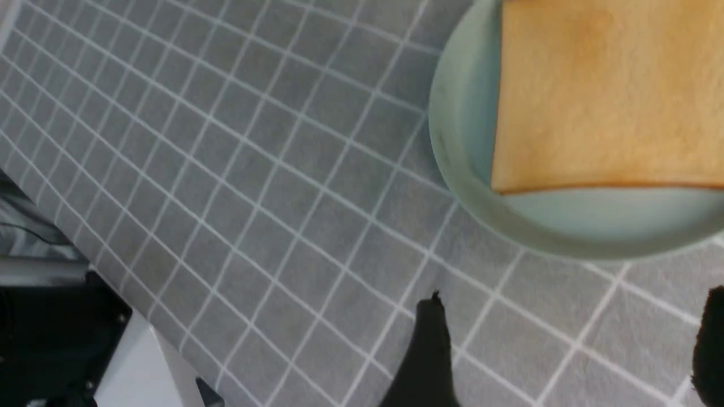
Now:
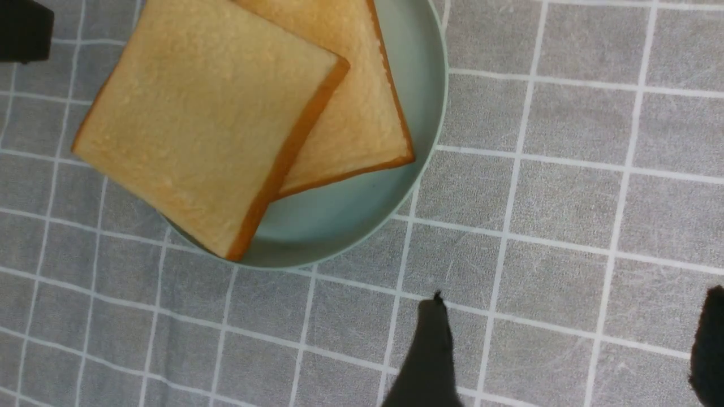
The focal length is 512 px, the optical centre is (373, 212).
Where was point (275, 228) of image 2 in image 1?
[586, 218]
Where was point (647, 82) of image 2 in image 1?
out of view
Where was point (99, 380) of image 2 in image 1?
[352, 295]
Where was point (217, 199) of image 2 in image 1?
[556, 172]
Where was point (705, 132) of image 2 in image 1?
out of view
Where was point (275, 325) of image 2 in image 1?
[552, 313]
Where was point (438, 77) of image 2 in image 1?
out of view
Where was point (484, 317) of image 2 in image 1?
out of view
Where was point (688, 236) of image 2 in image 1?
out of view
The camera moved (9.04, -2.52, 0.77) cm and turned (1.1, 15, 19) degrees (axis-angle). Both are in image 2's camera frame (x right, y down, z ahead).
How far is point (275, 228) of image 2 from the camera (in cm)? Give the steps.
Same point in image 1: (586, 218)
Lens distortion: small
Corrected for the turn = (586, 218) rotated by (-1.1, -15, -19) degrees = (436, 183)
Parallax in x = 436 − 275 = 161 px
Pixels from centre = 436 − 373 = 63 px
Depth = (focal length × move right − pixels from centre × move ahead) ÷ parallax = (512 × 9.04 − 63 × 0.77) ÷ 161 = (4628.48 − 48.51) ÷ 161 = 4579.97 ÷ 161 = 28.4 cm
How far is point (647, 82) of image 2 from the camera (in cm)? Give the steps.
Same point in image 1: out of view, so can't triangulate
Depth ≈ 23.7 cm
